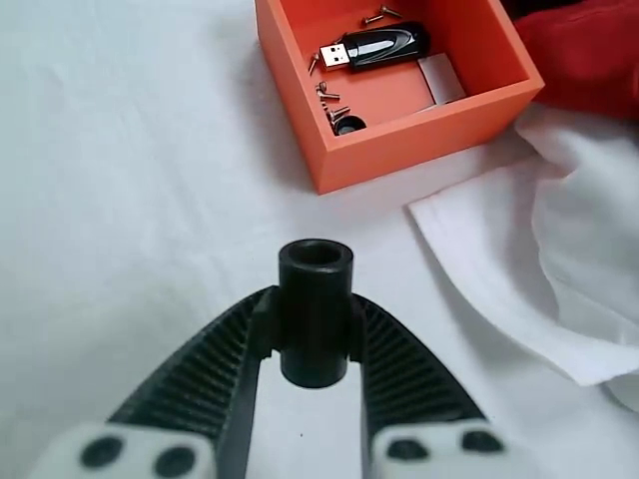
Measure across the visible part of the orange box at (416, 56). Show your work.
Physical size ~ 11.4 cm
Opposite edges: (282, 99), (513, 25)
Apparent size = sqrt((513 - 282)**2 + (99 - 25)**2) = 243 px
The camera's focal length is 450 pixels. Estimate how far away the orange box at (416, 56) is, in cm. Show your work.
Depth = focal length * physical size / apparent size = 450 * 11.4 / 243 = 21.1 cm
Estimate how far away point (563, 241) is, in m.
0.204
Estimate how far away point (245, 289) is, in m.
0.214
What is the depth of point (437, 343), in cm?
21.5
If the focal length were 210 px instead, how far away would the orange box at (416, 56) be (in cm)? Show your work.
Depth = focal length * physical size / apparent size = 210 * 11.4 / 243 = 9.9 cm
